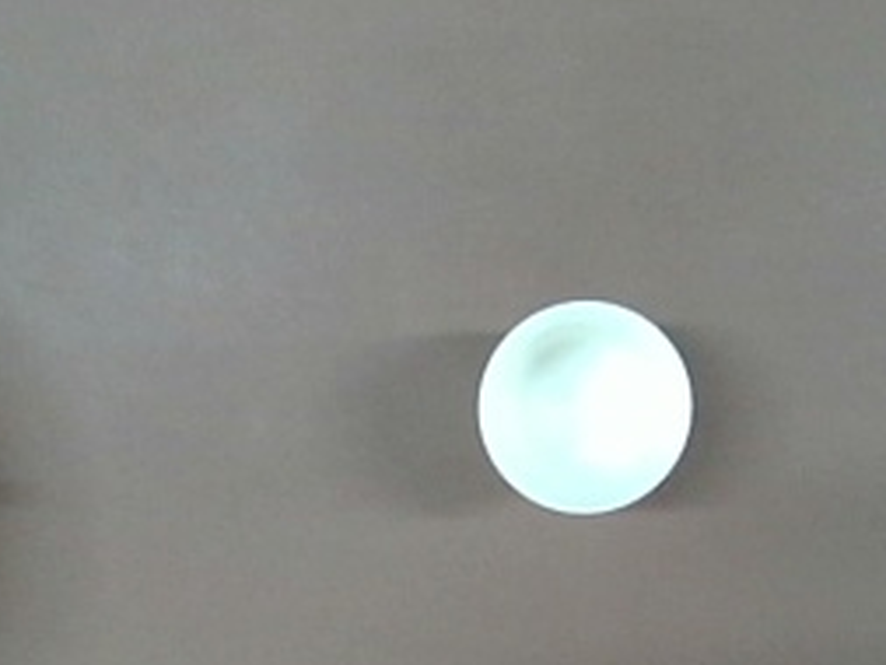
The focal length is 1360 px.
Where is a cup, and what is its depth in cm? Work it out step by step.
Location: (583, 390)
Endpoints: (510, 482), (661, 331)
Apparent size = √((661 − 510)² + (482 − 331)²) = 214 px
Real size ≈ 7.8 cm
Distance = focal length × real size / apparent size = 1360 × 7.8 / 214 = 49.6 cm
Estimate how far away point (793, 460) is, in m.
0.57
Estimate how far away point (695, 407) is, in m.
0.57
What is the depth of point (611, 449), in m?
0.52
